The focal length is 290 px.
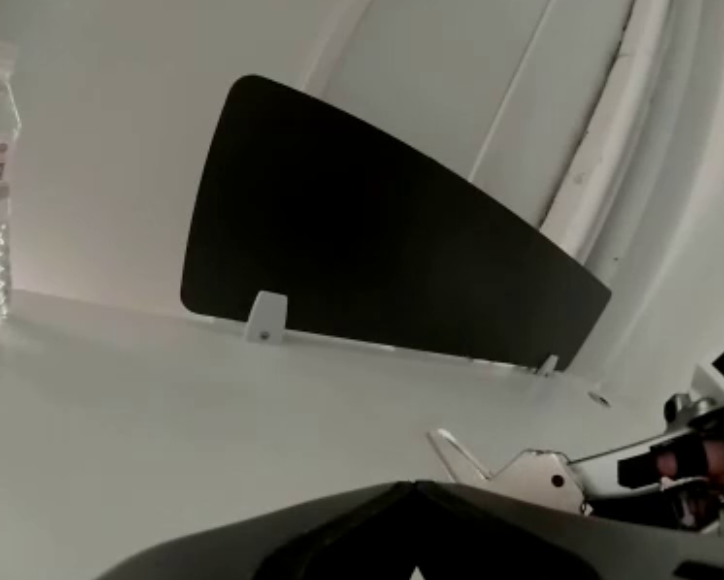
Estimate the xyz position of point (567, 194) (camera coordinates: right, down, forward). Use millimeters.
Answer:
(427, -224, 536)

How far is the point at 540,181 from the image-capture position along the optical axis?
21.28 inches

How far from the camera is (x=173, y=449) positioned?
179 mm

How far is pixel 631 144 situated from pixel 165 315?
34.52 inches

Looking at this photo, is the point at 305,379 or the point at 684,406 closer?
the point at 684,406

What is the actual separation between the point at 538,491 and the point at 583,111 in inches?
29.49

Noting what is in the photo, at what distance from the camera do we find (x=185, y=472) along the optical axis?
166 mm

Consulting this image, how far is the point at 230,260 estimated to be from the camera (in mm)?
303

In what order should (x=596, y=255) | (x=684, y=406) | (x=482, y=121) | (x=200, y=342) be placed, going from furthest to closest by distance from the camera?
(x=596, y=255) > (x=482, y=121) > (x=200, y=342) > (x=684, y=406)

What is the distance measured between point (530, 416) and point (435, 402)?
194 millimetres

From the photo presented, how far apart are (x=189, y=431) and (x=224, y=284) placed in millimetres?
158

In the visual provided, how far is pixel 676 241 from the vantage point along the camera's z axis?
23.75 inches

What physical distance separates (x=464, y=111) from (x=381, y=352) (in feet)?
1.361

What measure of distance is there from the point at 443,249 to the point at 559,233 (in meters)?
0.348

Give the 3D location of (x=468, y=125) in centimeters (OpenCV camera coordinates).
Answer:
(16.8, -28.5, 45.7)

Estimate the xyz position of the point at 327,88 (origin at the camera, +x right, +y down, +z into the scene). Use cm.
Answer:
(-5.3, -27.2, 37.5)

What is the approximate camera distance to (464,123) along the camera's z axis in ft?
1.488

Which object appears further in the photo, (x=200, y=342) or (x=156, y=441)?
(x=200, y=342)

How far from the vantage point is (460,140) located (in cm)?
46.2

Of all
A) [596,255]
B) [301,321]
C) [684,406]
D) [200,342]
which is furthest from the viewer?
[596,255]

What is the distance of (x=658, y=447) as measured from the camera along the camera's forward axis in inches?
4.40

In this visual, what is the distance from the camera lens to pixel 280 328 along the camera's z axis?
1.118 ft

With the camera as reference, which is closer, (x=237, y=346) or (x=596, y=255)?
(x=237, y=346)
